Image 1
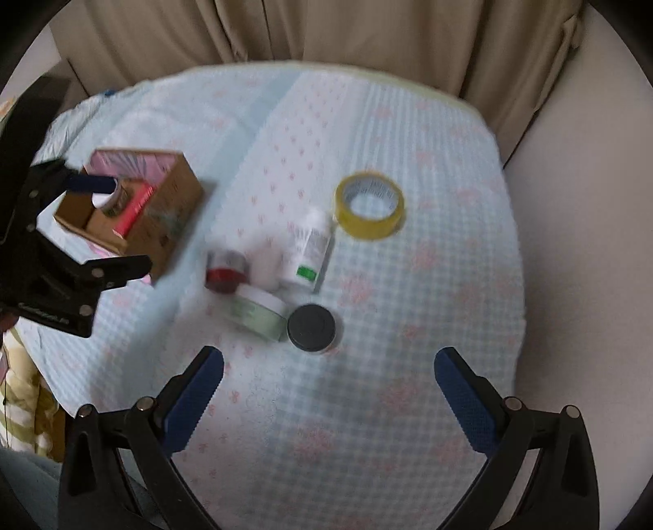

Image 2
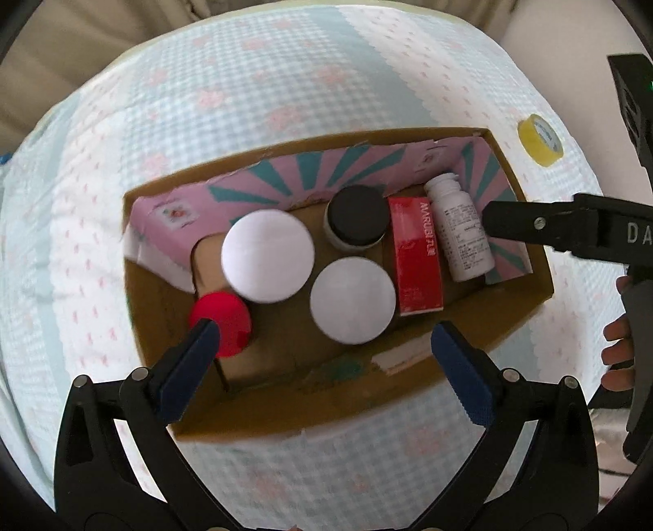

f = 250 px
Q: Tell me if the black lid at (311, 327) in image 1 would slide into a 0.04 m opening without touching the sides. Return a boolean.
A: False
